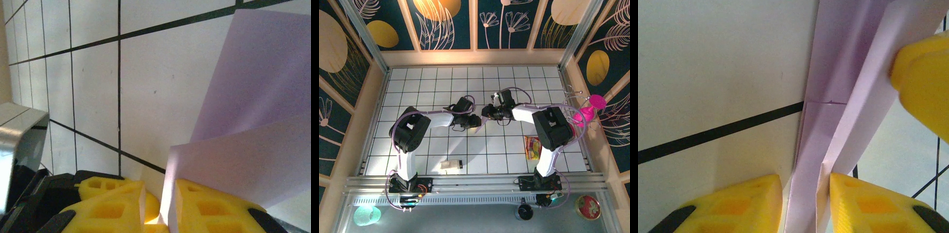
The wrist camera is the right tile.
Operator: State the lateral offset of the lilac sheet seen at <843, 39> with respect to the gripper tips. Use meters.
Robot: 0.019 meters to the right
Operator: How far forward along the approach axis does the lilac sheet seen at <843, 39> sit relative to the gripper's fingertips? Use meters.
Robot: roughly 0.033 meters
